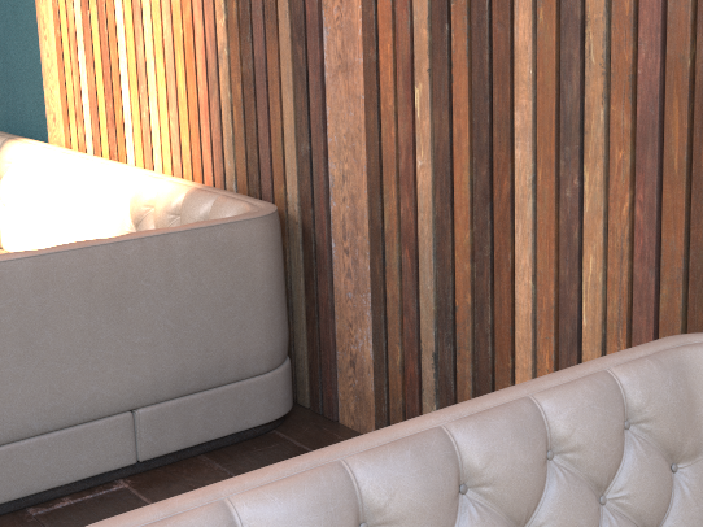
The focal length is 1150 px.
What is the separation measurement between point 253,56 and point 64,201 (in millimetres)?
1656

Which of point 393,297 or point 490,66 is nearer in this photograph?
point 490,66

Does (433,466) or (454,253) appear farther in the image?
(454,253)

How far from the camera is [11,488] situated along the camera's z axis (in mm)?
3894

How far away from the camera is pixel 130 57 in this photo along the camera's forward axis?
5.50 meters

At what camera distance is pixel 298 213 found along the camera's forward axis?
4522 mm

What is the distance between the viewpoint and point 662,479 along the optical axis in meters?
2.48

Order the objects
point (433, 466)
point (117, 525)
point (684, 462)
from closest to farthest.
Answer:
point (117, 525) < point (433, 466) < point (684, 462)

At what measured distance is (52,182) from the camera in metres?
5.92

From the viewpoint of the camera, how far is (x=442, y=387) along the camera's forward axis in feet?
12.9

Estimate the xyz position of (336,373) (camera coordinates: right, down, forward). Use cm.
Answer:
(-6, 43, 453)

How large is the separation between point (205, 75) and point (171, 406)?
1.51m

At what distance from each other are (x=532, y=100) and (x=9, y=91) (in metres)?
4.53

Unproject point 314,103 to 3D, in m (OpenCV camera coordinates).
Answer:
(-0.14, -0.60, 4.29)

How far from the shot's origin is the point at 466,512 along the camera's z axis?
2213 mm

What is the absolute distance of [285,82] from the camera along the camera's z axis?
4.43 meters

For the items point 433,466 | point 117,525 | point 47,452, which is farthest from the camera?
point 47,452

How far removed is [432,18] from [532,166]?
0.62 metres

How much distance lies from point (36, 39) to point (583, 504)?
5079mm

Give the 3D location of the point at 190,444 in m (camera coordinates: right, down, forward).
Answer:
(-0.58, 0.66, 4.26)

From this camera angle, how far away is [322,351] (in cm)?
455

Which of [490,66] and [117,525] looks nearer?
[117,525]

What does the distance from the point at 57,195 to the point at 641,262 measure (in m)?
3.56
